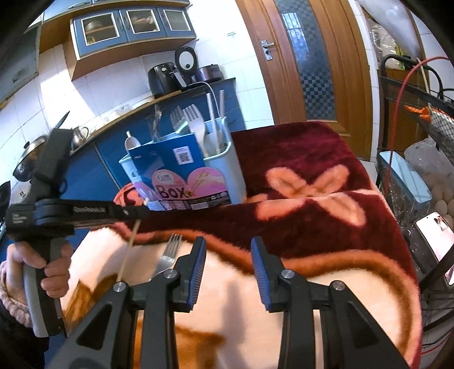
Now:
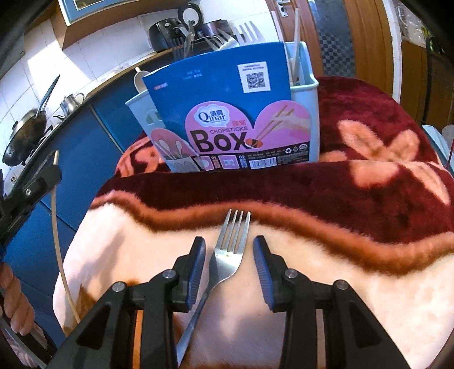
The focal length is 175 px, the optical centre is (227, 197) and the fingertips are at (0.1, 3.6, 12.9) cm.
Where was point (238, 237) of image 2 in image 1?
[173, 249]
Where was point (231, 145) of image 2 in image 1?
[178, 195]
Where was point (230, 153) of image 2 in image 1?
[179, 199]
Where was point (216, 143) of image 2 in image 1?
[169, 193]
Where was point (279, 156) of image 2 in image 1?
[208, 201]
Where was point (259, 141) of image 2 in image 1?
[192, 192]
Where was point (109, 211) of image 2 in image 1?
[106, 232]
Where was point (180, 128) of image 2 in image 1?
[149, 183]
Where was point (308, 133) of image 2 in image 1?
[224, 185]
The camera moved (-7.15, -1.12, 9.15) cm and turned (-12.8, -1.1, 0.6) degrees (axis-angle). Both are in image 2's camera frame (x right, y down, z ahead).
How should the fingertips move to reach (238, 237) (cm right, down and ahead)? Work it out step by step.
In image 1: (173, 249)
Lens distortion: too large to triangulate
Estimated depth ≈ 12.8 cm
Right of the camera = (x − centre x) × depth ÷ focal length = (238 − 227) × 12.8 ÷ 175 = 0.8 cm
Down from the camera = (y − centre y) × depth ÷ focal length = (237 − 197) × 12.8 ÷ 175 = 2.9 cm
From the fingertips = (right, down, depth) − fingertips = (0.8, 2.9, 12.8) − (0.1, 3.6, 12.9) = (0.7, -0.7, -0.1) cm
Between the fingers? yes
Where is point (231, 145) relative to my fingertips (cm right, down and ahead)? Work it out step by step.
In image 1: (178, 195)
Lens distortion: small
Without the rotation = (178, 195) rotated by (12.8, 1.1, -0.6) degrees = (180, 156)
Parallax in x = 180 − 231 = -51 px
Pixels from centre = 180 − 227 = -47 px
Depth = (focal length × move right − pixels from centre × move ahead) ÷ parallax = (175 × (-7.15) − (-47) × 9.15) ÷ (-51) = (-1251.25 − (-430.05)) ÷ (-51) = -821.2 ÷ (-51) = 16.1 cm
Right of the camera = (x − centre x) × depth ÷ focal length = (231 − 227) × 16.1 ÷ 175 = 0.4 cm
Down from the camera = (y − centre y) × depth ÷ focal length = (145 − 197) × 16.1 ÷ 175 = -4.8 cm
From the fingertips = (right, down, depth) − fingertips = (0.4, -4.8, 16.1) − (0.1, 3.6, 12.9) = (0.3, -8.4, 3.2) cm
Between the fingers? no
